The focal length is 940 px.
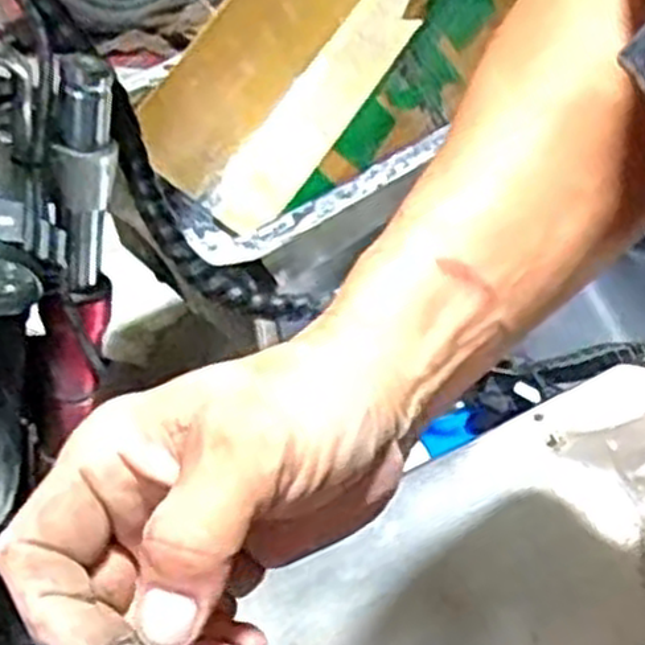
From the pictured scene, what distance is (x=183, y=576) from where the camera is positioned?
0.871 ft

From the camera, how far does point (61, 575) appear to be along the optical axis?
28.7 cm

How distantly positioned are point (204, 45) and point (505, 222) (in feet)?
1.593

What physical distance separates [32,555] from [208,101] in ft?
1.867

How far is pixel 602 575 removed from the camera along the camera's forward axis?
623 millimetres

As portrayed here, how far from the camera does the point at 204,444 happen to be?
0.279 metres

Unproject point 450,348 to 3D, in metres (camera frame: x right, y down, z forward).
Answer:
(0.046, 0.009, 0.338)

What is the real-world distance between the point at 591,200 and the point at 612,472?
38.2 centimetres

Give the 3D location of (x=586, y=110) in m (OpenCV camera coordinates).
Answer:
(0.100, -0.080, 0.359)

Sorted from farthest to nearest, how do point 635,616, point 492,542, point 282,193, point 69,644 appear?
point 282,193 > point 492,542 > point 635,616 > point 69,644

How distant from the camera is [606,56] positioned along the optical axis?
362 millimetres

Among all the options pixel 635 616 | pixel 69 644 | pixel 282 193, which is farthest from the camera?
pixel 282 193

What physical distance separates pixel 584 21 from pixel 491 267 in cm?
10.4

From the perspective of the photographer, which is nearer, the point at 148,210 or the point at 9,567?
the point at 9,567

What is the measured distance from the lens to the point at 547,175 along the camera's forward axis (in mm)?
355

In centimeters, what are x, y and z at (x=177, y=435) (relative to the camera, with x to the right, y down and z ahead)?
(-4.4, 3.6, 29.9)

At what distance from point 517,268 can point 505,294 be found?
0.011 m

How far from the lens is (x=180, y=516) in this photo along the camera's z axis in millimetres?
267

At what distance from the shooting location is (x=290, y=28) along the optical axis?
0.828 m

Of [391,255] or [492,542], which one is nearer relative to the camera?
[391,255]

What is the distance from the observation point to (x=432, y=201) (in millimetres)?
351

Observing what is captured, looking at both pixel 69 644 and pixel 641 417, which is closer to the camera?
pixel 69 644

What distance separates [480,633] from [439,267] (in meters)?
0.372
